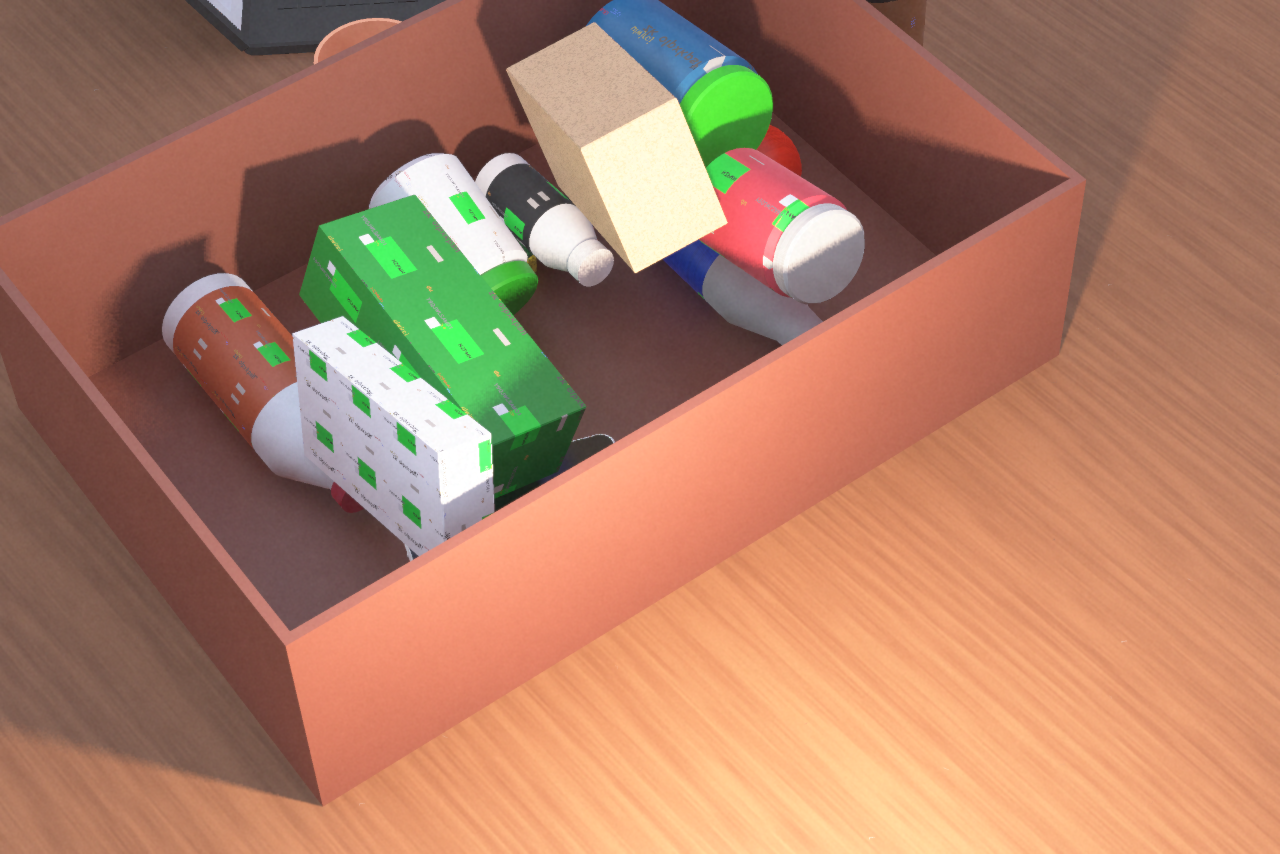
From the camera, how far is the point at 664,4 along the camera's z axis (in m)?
1.873

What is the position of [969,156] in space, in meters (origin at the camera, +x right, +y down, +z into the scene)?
(0.223, -0.183, 1.700)

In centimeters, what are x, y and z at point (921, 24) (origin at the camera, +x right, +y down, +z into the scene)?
(20.2, -28.8, 179.7)

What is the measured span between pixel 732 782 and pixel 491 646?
168 millimetres

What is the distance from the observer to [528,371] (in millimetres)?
1606

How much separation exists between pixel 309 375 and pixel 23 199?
40.5 cm

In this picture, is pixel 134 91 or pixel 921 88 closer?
pixel 921 88

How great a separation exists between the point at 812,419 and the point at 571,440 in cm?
15.9

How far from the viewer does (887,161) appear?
1.794 m

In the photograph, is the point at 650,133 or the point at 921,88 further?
the point at 921,88

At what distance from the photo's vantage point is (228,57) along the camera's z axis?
196.0 cm

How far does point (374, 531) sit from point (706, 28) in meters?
0.513

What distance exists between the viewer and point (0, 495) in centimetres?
168.4

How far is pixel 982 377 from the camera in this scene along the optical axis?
1693mm

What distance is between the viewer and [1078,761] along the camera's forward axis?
1.530 meters

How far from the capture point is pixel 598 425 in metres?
1.706

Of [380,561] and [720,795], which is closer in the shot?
[720,795]

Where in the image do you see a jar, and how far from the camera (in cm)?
(783, 228), 162.3 cm
